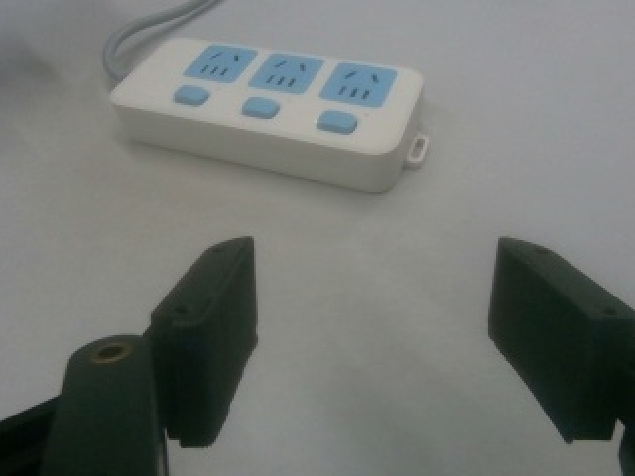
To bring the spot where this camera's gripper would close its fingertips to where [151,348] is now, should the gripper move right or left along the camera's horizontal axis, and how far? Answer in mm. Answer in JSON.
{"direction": "left", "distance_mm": 40}

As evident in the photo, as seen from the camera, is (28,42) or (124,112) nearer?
(124,112)

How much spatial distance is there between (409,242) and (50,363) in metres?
0.164

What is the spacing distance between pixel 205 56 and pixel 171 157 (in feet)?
0.209

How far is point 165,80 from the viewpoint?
0.247m

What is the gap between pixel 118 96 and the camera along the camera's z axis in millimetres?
243

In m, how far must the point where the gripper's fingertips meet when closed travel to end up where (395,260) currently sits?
0.088

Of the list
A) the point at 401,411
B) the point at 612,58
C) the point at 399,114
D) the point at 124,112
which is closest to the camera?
the point at 401,411

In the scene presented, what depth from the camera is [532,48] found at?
285 millimetres

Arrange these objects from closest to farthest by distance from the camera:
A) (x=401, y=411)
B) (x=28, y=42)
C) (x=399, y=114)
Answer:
(x=401, y=411) → (x=399, y=114) → (x=28, y=42)

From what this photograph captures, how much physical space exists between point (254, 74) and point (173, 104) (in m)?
0.047

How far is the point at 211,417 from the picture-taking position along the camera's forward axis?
71mm

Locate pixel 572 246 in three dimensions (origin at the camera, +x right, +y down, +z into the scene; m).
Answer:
(0.118, 0.004, 0.193)

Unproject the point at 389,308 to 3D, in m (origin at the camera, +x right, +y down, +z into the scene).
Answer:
(0.031, 0.030, 0.184)

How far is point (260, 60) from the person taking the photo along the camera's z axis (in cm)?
24.9

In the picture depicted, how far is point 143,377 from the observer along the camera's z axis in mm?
62

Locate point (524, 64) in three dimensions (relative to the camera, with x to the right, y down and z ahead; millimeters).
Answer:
(136, -114, 275)

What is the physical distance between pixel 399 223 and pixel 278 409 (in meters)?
0.102

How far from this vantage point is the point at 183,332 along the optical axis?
0.068 metres

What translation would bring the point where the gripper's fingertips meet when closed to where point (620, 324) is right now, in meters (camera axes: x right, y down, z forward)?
(0.034, 0.007, -0.046)

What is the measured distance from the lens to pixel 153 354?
0.069m

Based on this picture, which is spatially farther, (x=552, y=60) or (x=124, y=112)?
(x=552, y=60)

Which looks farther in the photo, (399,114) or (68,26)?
(68,26)

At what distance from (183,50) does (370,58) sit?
0.121 m

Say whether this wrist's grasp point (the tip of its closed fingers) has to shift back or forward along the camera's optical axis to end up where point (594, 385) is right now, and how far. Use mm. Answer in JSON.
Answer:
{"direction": "back", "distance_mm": 44}

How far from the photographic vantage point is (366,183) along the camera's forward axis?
0.215m

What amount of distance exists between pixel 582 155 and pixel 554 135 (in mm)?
19
